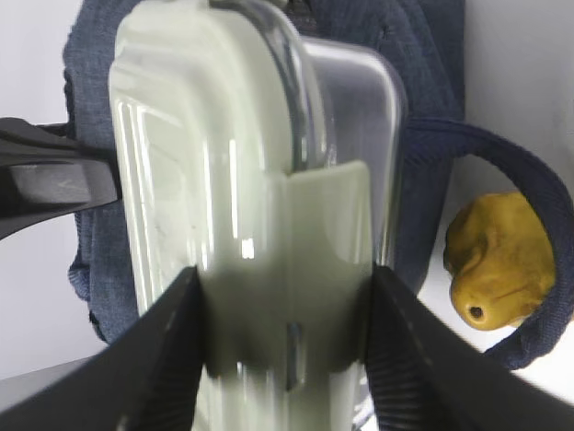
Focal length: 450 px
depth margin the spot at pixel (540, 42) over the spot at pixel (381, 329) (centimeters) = 15.2
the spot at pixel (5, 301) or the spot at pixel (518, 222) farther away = spot at pixel (5, 301)
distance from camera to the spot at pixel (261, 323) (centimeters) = 9.8
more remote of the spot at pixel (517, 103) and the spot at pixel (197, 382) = spot at pixel (517, 103)
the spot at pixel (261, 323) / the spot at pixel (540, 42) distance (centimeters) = 24.2
